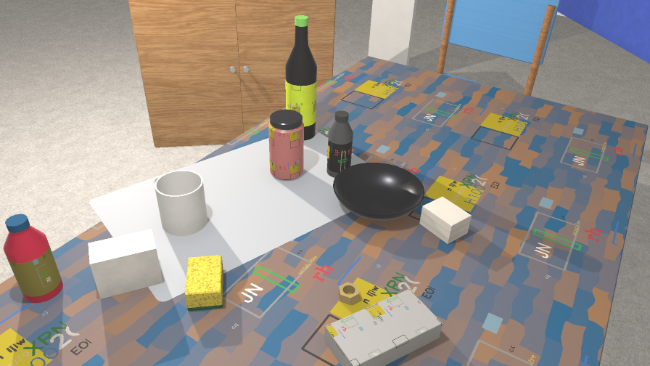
<question>Which one is deeper in the image, the surface at (380, 315) or the surface at (630, 243)? Format: JSON</question>
<answer>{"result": "surface at (630, 243)"}</answer>
<question>From this vantage point, how far off is the bowl at (378, 190) in m? Format: JSON</question>
<answer>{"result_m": 1.125}</answer>
<question>What depth would a depth sensor at the camera report for the nut at (348, 297) in m? Format: JSON</question>
<answer>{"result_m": 0.848}</answer>
<question>Work out how far the surface at (331, 139) is from the camera's viewpoint. I need it in m. Format: JSON</question>
<answer>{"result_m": 1.122}</answer>
<question>What's the range from the camera to the bottle at (31, 261) in m? Format: JSON</question>
<answer>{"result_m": 0.792}</answer>
<question>What is the depth value of the surface at (518, 57) in m? Format: JSON</question>
<answer>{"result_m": 1.991}</answer>
<question>From the camera's point of view, is the surface at (544, 152) more than 0.87 m away? Format: JSON</question>
<answer>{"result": true}</answer>
<question>Compute the depth of the box at (445, 219) in camera coordinates. I need it in m. Format: JSON</question>
<answer>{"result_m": 0.981}</answer>
